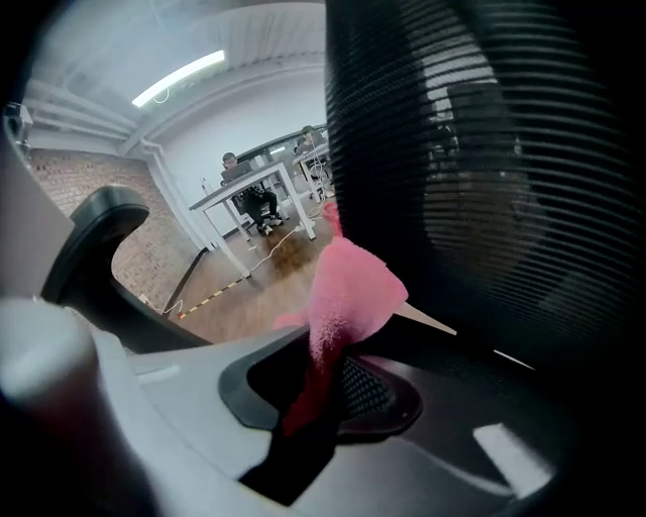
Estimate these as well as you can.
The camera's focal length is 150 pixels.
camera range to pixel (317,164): 203.2 centimeters
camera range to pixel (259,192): 195.8 centimeters
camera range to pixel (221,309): 100.9 centimeters
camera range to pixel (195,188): 219.4 centimeters
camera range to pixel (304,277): 97.9 centimeters
